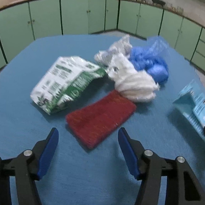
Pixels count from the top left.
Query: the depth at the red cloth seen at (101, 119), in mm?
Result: Looks like 137 mm.
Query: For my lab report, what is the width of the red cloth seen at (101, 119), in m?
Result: 0.042 m or so.
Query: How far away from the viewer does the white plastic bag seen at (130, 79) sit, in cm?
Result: Looks like 15.3 cm.
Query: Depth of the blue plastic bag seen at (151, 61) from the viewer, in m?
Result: The blue plastic bag seen at (151, 61) sits about 0.188 m away.
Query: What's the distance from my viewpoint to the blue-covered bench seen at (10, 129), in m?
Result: It's about 0.137 m away.
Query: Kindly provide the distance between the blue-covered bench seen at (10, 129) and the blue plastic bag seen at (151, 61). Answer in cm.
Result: Roughly 25.7 cm in a straight line.
